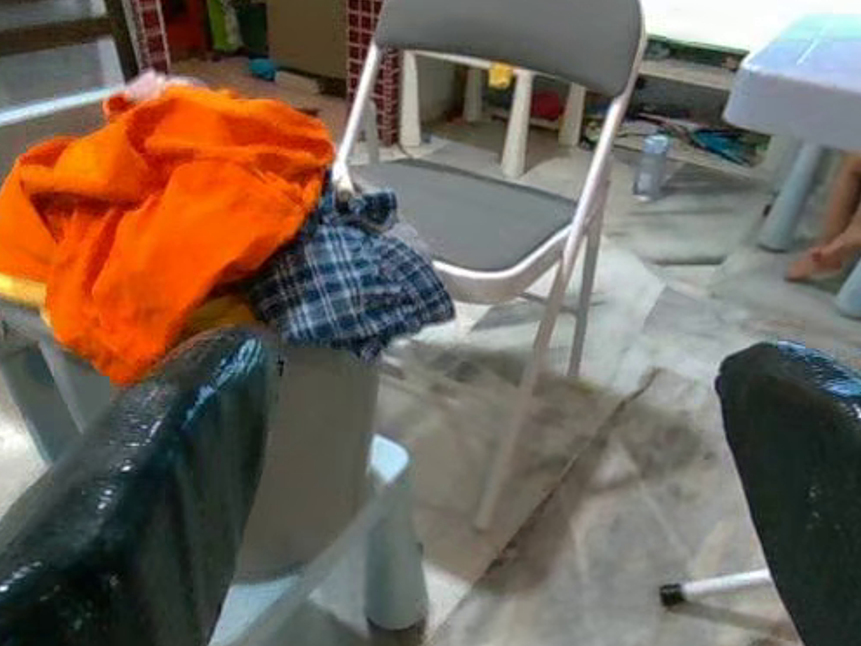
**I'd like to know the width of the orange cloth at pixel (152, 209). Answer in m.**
0.195

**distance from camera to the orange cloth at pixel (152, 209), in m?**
0.444

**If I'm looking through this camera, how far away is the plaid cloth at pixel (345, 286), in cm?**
45.9

